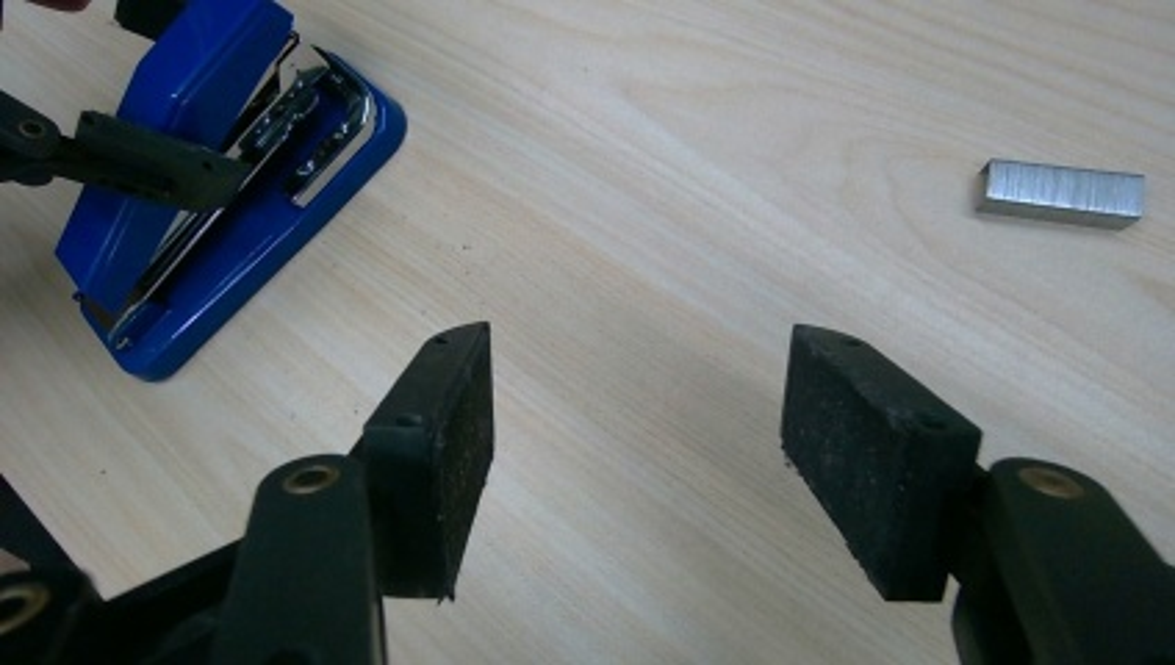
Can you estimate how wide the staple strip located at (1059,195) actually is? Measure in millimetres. Something like 14 mm.
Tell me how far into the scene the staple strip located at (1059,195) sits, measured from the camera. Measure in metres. Estimated at 0.16 m.
